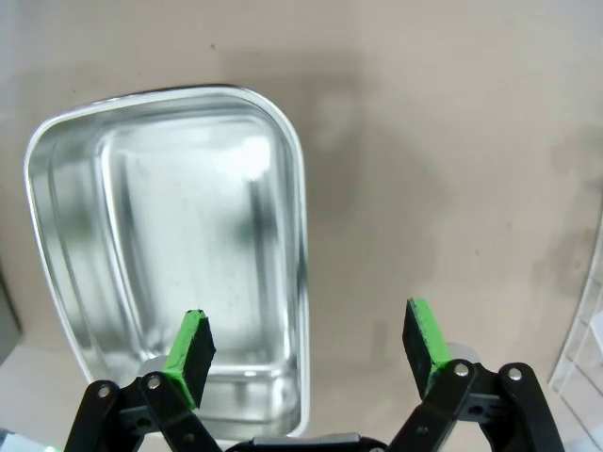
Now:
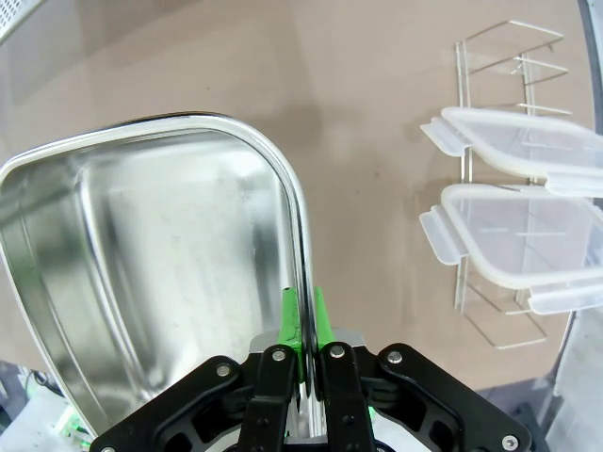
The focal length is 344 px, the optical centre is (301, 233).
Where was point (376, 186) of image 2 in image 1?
[504, 243]
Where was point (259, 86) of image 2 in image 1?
[323, 46]
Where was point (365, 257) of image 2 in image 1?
[466, 342]
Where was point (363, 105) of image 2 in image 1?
[504, 107]
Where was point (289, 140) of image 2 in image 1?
[378, 159]
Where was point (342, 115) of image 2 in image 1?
[472, 119]
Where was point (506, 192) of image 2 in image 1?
out of view
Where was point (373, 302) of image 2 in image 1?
hidden
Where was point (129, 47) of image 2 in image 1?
out of view
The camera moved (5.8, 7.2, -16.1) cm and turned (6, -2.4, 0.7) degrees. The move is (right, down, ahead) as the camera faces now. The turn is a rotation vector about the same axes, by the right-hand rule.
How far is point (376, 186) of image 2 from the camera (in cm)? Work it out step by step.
In image 1: (504, 243)
Lens distortion: too large to triangulate
Depth by eye ≈ 34.3 cm
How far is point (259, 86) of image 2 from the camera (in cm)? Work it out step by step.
In image 1: (323, 46)
Lens distortion: too large to triangulate
Depth by eye ≈ 32.1 cm
